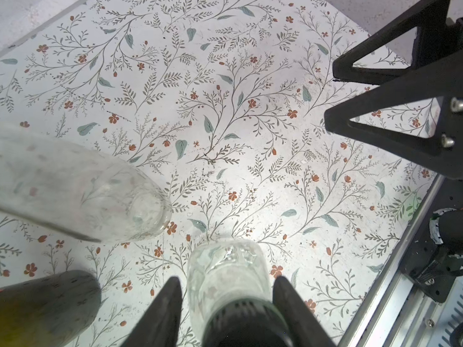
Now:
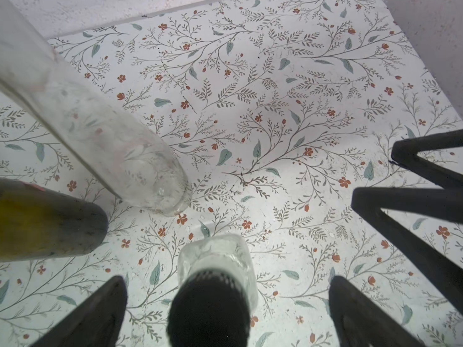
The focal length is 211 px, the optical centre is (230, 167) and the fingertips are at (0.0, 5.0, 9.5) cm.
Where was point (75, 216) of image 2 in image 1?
[54, 294]
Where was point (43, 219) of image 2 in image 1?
[18, 322]
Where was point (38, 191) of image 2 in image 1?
out of view
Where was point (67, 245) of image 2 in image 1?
[62, 330]
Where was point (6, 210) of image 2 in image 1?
out of view
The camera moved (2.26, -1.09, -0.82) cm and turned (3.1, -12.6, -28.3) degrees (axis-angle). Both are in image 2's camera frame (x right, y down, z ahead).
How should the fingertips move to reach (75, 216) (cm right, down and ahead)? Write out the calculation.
In image 1: (54, 294)
Lens distortion: small, but non-square pixels can throw off triangulation
Depth by eye: about 27.3 cm
Right of the camera: about -19.9 cm
Down from the camera: about 6.0 cm
Offset = (right, down, depth) - fingertips = (-19.9, 6.0, 27.3) - (0.0, 5.0, 9.5) = (-19.9, 1.0, 17.8) cm
Would closing now pinch that exact spot? no
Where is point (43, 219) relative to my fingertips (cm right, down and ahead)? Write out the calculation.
In image 1: (18, 322)
Lens distortion: small, but non-square pixels can throw off triangulation
Depth by eye: about 22.5 cm
Right of the camera: about -19.9 cm
Down from the camera: about 5.3 cm
Offset = (right, down, depth) - fingertips = (-19.9, 5.3, 22.5) - (0.0, 5.0, 9.5) = (-19.9, 0.3, 13.0) cm
Would closing now pinch that exact spot? no
